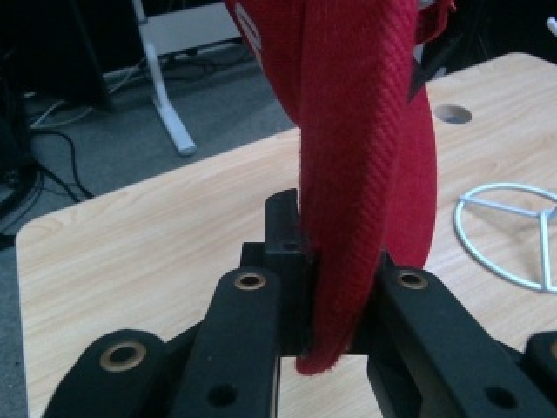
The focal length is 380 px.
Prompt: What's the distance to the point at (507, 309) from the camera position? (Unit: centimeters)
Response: Approximately 31.2 cm.

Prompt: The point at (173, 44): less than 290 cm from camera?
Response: yes

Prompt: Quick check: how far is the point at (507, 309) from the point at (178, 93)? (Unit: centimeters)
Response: roughly 176.3 cm

